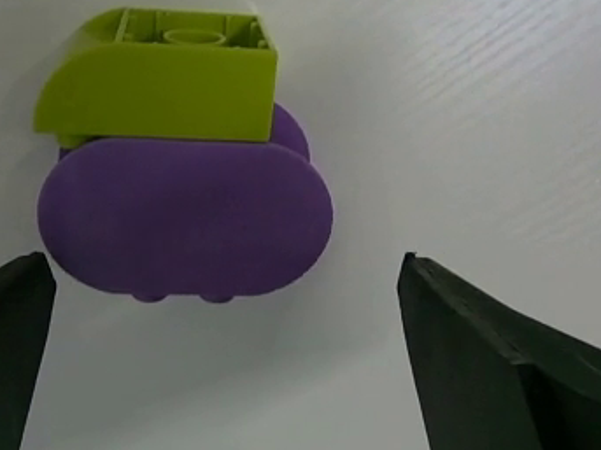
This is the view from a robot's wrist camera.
Horizontal centring check: should the lime block at x=162, y=81 move left or right, with the camera held still? -> right
Which direction must the purple block at x=188, y=225 be moved, horizontally, to be centred in the photograph? -> right
Against the lime block at x=162, y=81, is the purple block at x=188, y=225 down or up in the picture? -> down
Is the lime block at x=162, y=81 too wide to fit in a gripper that opens to 2 centimetres? -> yes
